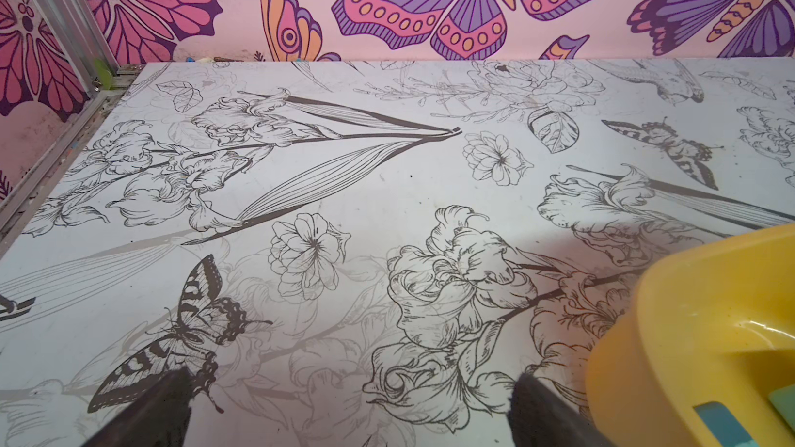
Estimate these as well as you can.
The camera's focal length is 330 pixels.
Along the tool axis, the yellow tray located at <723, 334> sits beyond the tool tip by 2.7 inches.
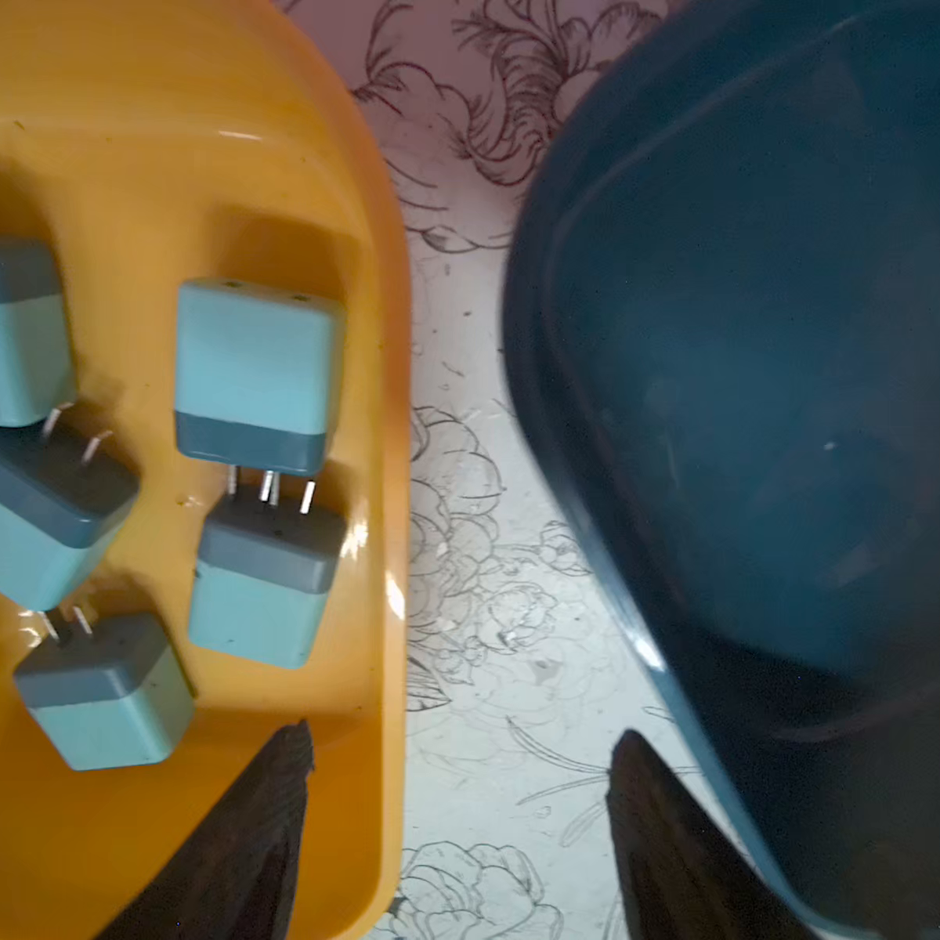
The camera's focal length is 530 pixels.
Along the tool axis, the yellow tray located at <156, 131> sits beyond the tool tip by 4.1 inches.
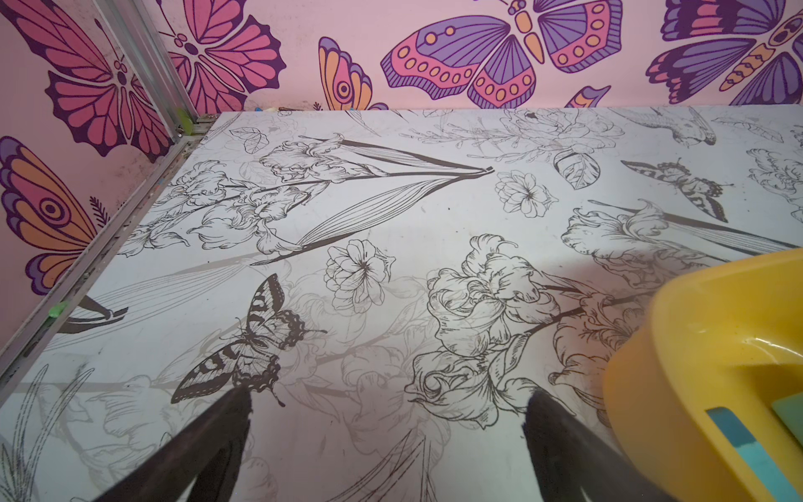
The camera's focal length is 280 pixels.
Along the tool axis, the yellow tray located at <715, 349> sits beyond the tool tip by 2.6 inches.
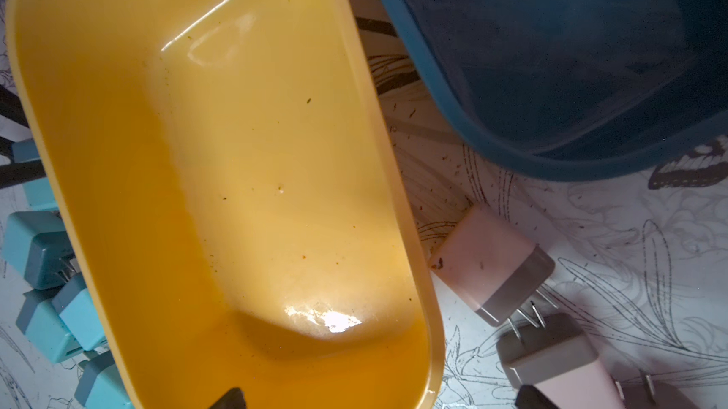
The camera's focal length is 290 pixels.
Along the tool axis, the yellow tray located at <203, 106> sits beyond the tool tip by 5.6 inches.
